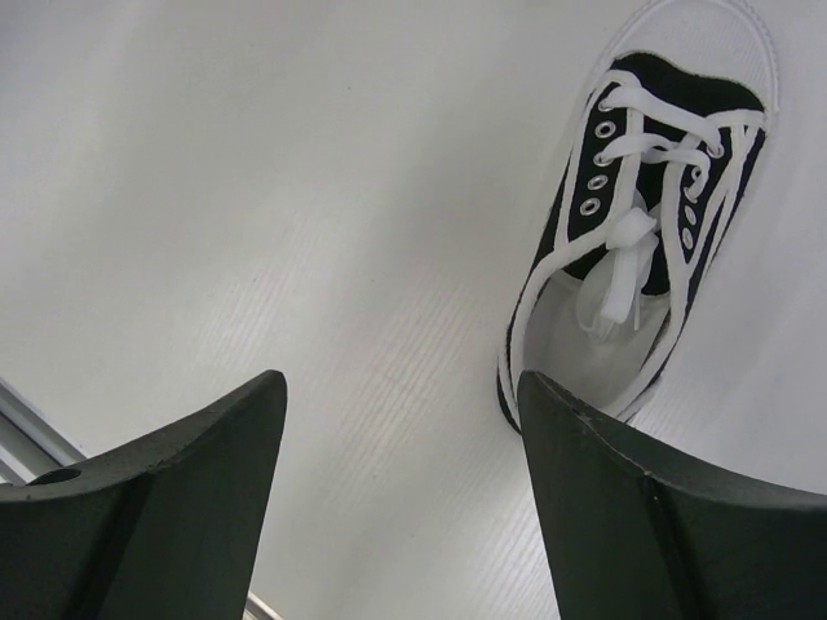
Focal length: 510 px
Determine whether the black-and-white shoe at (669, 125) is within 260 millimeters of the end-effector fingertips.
yes
